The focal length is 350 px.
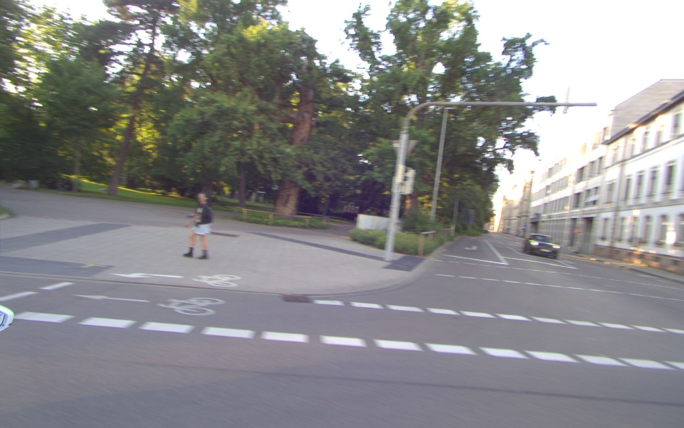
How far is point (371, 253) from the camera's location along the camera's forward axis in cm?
1401

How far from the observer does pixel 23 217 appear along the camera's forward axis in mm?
11898

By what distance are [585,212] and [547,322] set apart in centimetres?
4635

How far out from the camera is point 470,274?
37.6 feet

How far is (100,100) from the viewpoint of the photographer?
981 inches

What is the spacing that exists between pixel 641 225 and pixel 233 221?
108 ft

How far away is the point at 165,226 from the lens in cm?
1413

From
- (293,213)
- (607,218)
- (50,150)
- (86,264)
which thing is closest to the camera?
(86,264)

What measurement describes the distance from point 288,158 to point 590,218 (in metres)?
40.0

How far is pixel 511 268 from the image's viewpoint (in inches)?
575

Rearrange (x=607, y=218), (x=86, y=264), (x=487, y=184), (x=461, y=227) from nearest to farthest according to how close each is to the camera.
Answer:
(x=86, y=264), (x=487, y=184), (x=607, y=218), (x=461, y=227)

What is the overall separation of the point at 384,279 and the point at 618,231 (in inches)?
1409

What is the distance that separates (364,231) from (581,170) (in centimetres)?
4433

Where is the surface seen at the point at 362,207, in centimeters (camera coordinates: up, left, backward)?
(237, -292, -5433)

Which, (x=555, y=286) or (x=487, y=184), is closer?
(x=555, y=286)

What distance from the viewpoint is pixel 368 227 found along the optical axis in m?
19.9

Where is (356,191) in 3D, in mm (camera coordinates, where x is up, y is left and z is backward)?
(5663, -2312, -64299)

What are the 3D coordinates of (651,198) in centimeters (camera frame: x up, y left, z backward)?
(194, -2473, -2823)

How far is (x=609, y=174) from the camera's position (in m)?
37.7

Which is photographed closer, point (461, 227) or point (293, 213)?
point (293, 213)

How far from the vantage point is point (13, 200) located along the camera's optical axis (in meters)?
17.0

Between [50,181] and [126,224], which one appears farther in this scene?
[50,181]

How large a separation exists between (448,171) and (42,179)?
37.2 m
